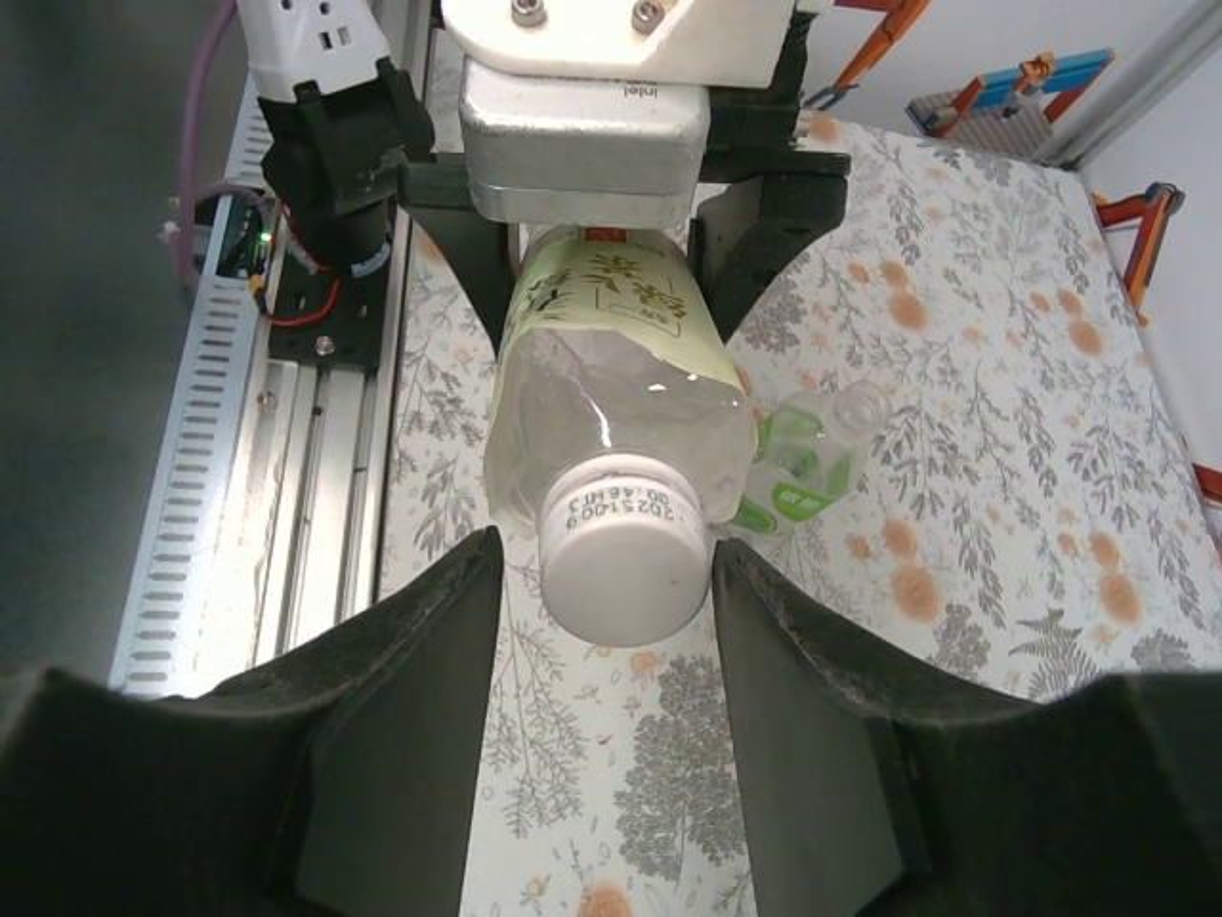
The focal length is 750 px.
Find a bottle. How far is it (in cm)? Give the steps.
Position in the image: (621, 438)
Opposite edges: (494, 419), (751, 455)
Size in the image = sqrt((751 - 494)**2 + (455 - 419)**2) = 260 px
Real size ~ 5.7 cm
Depth = focal length * real size / size in the image = 750 * 5.7 / 260 = 16.4 cm
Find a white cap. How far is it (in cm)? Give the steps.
Position in the image: (625, 554)
Opposite edges: (624, 455), (624, 646)
Size in the image = 646 - 455 = 191 px
Real size ~ 3.5 cm
Depth = focal length * real size / size in the image = 750 * 3.5 / 191 = 13.7 cm
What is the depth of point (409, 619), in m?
0.098
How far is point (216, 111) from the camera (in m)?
0.558
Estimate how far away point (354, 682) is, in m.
0.077
